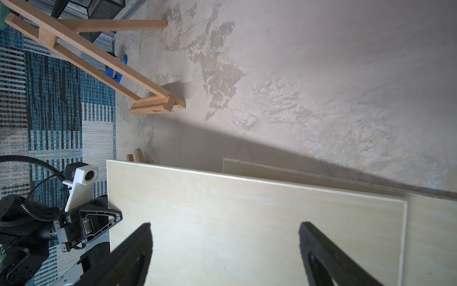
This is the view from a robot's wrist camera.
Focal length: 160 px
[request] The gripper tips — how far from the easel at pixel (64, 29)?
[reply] 35.4 cm
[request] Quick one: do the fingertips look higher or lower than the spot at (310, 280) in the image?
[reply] higher
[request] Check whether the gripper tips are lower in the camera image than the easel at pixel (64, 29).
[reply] yes
